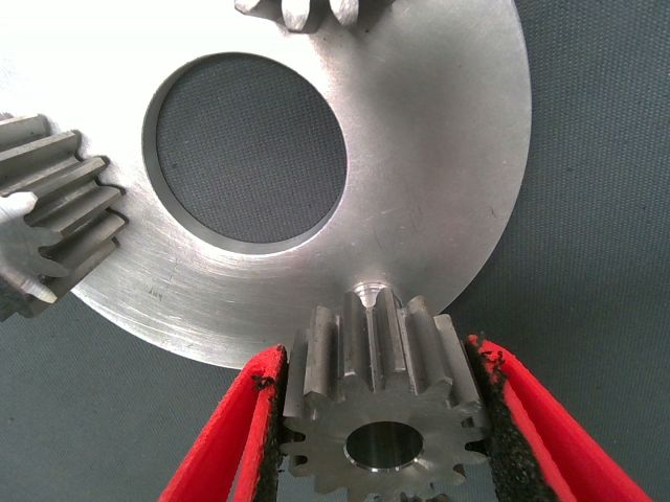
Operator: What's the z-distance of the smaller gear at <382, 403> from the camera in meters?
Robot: 0.073 m
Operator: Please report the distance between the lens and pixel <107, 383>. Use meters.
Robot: 0.147 m
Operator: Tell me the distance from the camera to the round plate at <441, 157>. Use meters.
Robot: 0.097 m
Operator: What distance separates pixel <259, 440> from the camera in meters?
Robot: 0.065 m
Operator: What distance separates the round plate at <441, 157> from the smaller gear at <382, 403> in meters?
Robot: 0.058 m
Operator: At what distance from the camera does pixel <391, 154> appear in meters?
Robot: 0.097 m
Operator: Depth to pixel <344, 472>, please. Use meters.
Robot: 0.083 m
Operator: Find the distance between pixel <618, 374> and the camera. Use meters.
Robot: 0.139 m
